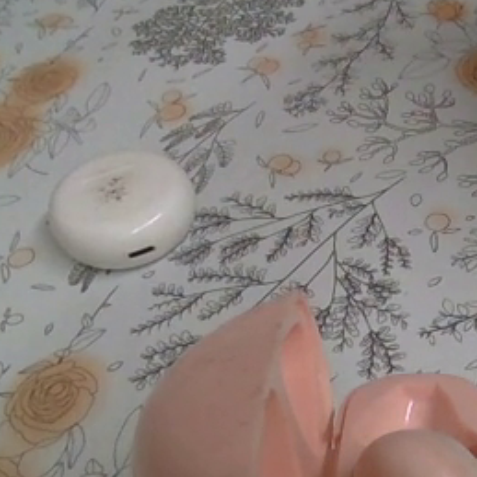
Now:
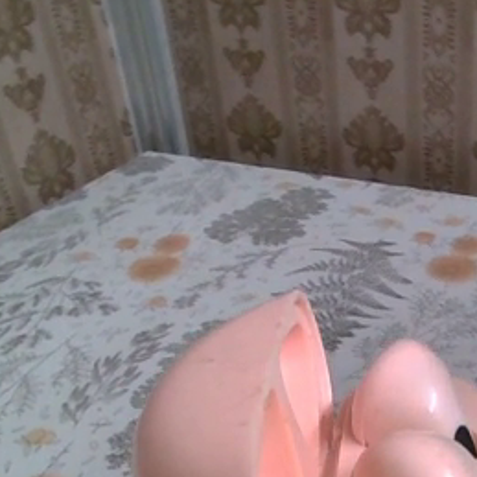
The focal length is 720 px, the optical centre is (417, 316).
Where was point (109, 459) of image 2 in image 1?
[134, 44]
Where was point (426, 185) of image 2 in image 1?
out of view
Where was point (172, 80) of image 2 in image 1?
out of view
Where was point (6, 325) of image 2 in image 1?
out of view
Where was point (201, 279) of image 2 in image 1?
out of view
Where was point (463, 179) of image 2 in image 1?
out of view
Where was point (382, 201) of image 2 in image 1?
out of view
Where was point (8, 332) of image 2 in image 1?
out of view
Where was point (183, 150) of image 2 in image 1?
out of view
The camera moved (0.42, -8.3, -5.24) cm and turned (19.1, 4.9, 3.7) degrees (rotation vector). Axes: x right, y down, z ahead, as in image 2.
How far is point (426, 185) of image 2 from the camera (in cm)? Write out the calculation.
Match in image 1: out of view, so can't triangulate
Depth ~ 75.5 cm
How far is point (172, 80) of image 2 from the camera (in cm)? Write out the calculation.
Match in image 1: out of view, so can't triangulate
Depth ~ 78.5 cm
